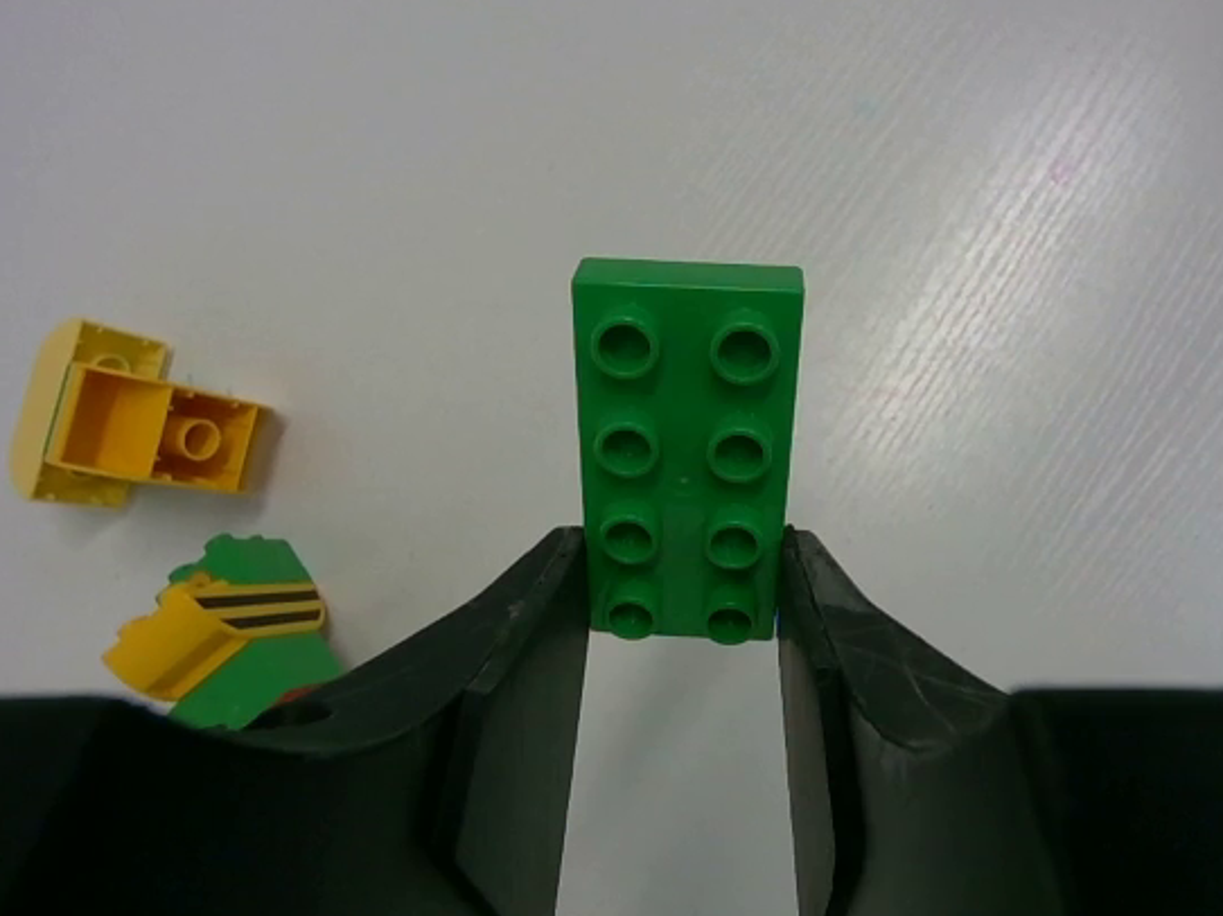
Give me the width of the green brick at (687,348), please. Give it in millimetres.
30mm, roughly.
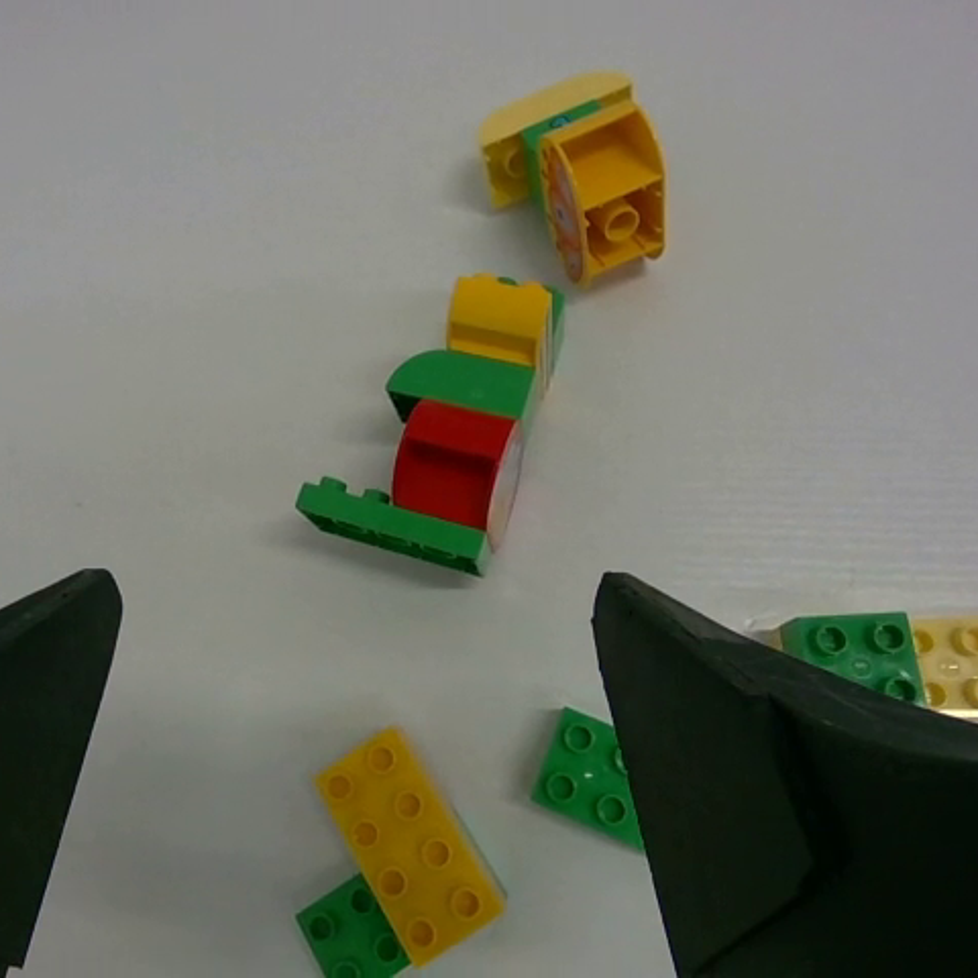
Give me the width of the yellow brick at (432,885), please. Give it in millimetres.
32mm, roughly.
